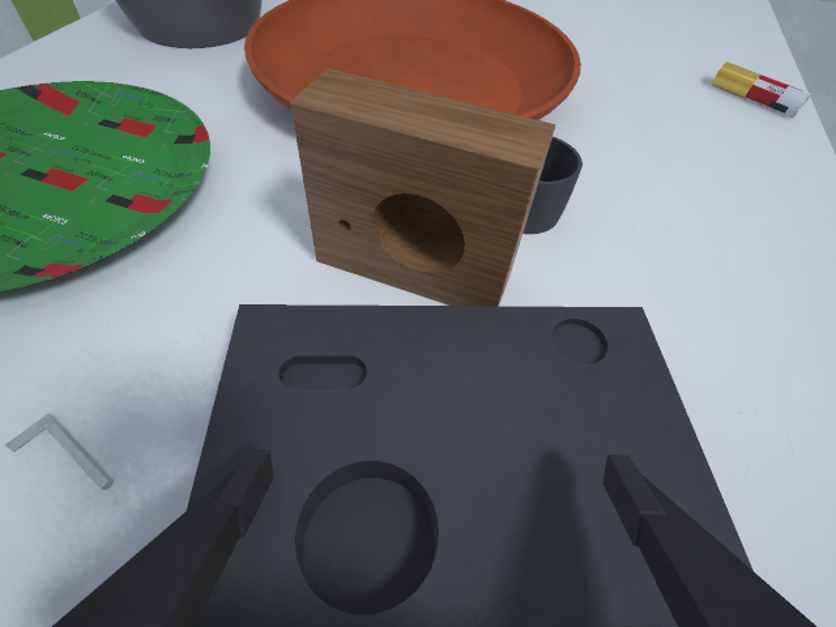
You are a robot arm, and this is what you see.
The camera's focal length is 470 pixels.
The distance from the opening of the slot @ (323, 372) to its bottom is 0.2in.
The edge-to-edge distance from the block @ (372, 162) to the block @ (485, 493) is 0.3in.
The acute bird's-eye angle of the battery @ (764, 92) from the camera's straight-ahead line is 48 degrees.
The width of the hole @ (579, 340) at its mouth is 0.9in.
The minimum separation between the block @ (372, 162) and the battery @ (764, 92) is 11.4in.
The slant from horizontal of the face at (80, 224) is 0 degrees.
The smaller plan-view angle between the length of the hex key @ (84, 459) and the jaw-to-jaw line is 35 degrees.
